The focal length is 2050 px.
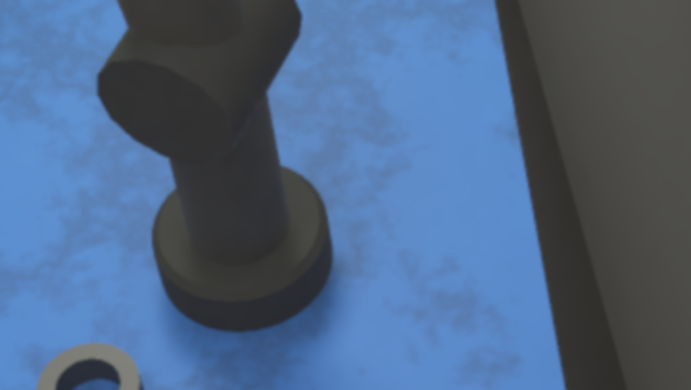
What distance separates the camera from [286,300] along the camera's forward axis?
103.6 centimetres

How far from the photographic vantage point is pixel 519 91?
25.07 inches

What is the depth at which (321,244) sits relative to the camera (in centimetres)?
104.0

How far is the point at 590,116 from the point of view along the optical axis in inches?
19.68
